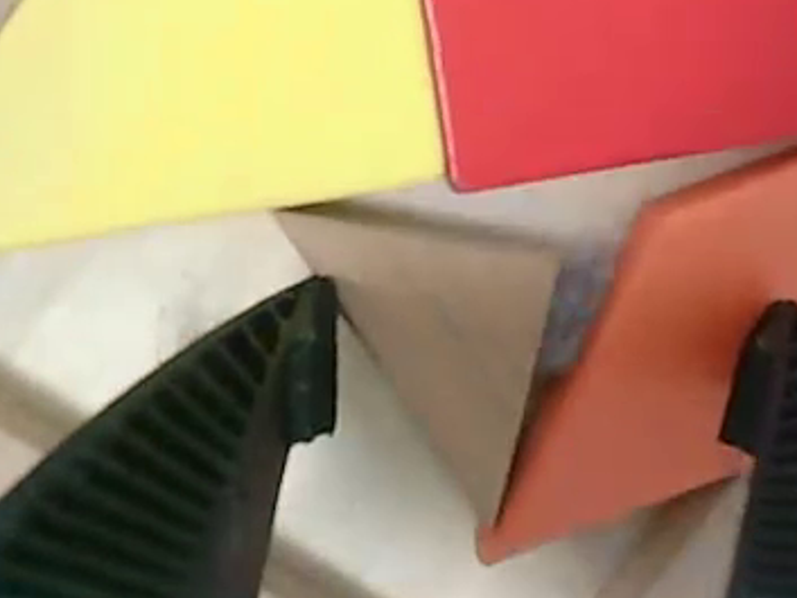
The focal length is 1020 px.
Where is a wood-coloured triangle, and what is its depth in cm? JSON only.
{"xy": [445, 301], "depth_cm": 12.5}
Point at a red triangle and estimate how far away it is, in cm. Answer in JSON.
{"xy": [635, 3], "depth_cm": 12.0}
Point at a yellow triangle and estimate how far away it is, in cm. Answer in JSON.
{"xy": [213, 53], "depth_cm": 11.8}
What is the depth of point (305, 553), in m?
0.14
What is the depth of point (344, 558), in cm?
13.7
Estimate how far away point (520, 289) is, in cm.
12.5
